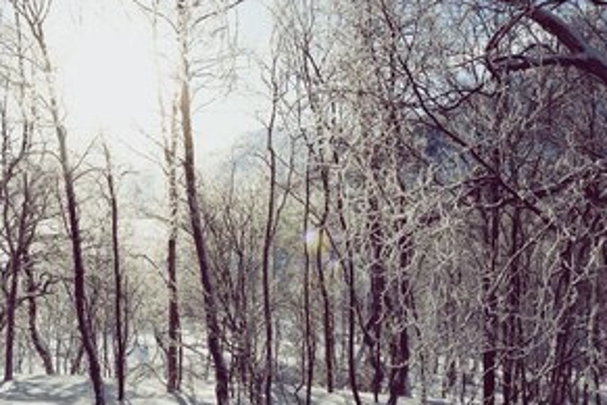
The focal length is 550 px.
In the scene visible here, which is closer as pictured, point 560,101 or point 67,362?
point 560,101

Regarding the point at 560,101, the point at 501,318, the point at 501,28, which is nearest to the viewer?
the point at 501,318

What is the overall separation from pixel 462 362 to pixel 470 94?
1.66m

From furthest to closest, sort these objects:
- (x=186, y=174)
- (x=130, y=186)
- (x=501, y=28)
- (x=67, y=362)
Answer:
1. (x=67, y=362)
2. (x=130, y=186)
3. (x=186, y=174)
4. (x=501, y=28)

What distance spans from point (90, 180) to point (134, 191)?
1471 millimetres

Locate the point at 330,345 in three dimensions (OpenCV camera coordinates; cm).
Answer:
(49, 336, 1395)

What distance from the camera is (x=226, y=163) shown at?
14.1m

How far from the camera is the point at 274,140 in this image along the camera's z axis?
40.3 ft

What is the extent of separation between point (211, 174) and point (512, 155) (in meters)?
12.8

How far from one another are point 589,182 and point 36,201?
14.5 m

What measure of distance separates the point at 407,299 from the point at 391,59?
161 cm

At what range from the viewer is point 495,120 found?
3926mm

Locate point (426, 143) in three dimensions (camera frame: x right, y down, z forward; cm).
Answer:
(91, -49, 454)

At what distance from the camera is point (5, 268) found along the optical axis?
41.4 ft

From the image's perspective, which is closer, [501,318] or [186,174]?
[501,318]

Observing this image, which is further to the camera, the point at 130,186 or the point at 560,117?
the point at 130,186

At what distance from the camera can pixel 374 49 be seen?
13.1 ft

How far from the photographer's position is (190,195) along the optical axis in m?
8.52

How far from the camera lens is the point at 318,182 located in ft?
48.0

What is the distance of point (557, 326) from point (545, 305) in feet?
0.78

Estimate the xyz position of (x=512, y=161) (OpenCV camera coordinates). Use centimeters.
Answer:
(124, -28, 369)

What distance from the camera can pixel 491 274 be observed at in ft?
11.7

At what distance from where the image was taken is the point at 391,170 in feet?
12.4
